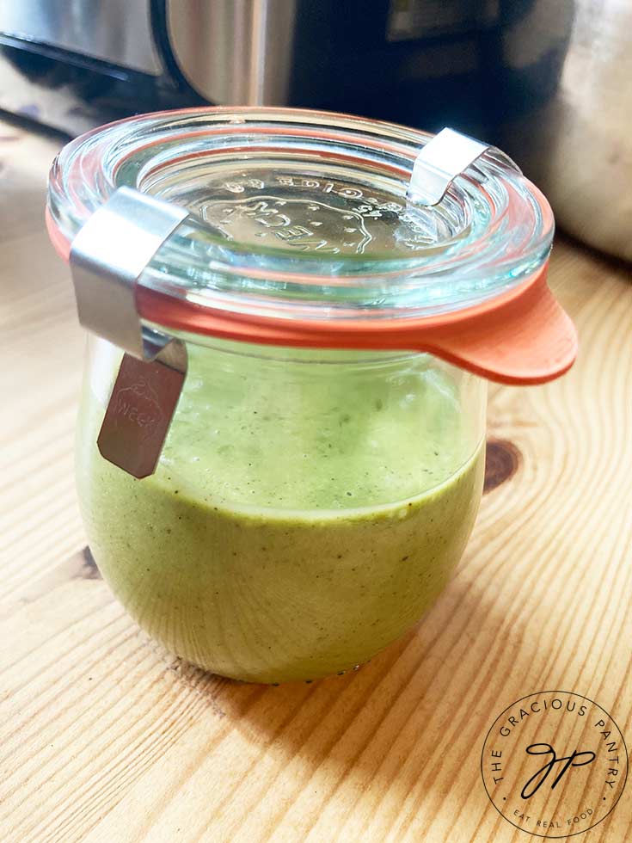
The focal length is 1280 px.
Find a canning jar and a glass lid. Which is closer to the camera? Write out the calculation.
Canning jar: at (292, 375), depth ~ 18.1 cm
Glass lid: at (306, 214), depth ~ 21.1 cm
Depths: 18.1 < 21.1
Closer: canning jar
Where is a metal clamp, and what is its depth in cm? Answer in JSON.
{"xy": [121, 272], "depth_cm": 15.6}
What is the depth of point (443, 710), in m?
0.211
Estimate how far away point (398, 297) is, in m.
0.165
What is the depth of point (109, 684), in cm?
20.8
